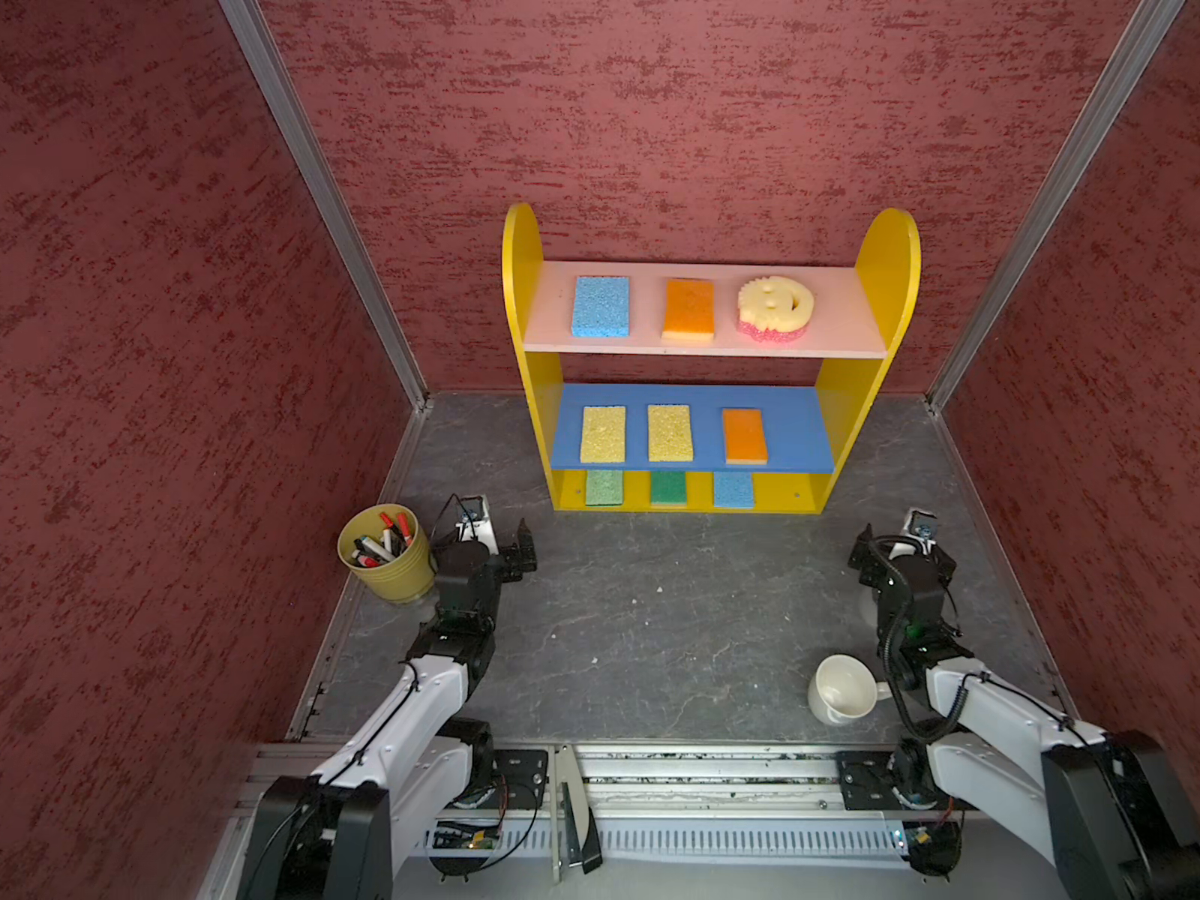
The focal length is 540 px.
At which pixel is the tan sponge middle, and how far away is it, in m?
(745, 431), 0.970 m
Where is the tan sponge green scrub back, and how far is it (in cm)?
(669, 487), 104.4 cm
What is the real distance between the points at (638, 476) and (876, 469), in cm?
48.6
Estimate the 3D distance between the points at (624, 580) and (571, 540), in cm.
12.5
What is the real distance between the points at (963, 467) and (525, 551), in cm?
95.1
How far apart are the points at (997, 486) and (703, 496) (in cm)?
58.8
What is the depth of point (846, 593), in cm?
94.0
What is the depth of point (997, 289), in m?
1.03
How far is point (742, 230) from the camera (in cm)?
95.8
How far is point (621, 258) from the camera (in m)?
1.00
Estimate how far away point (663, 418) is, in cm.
98.6
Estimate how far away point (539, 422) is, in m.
0.85
